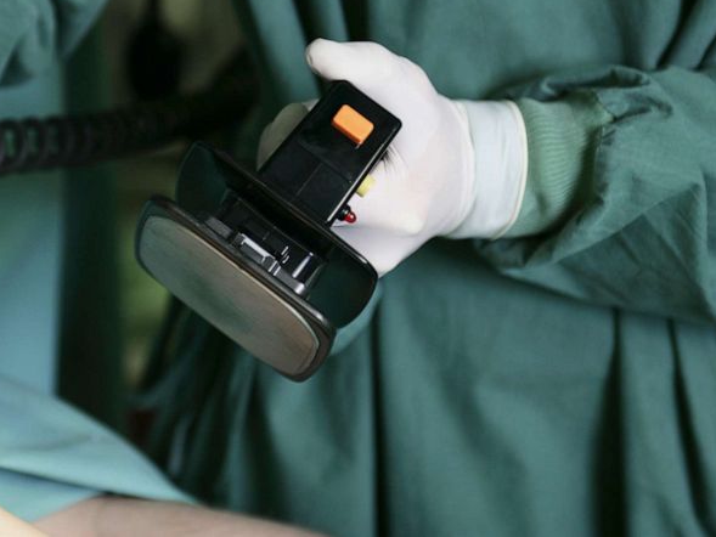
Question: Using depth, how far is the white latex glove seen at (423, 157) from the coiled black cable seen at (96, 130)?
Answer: approximately 310 millimetres

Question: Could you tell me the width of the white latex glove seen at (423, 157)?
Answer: approximately 86 millimetres

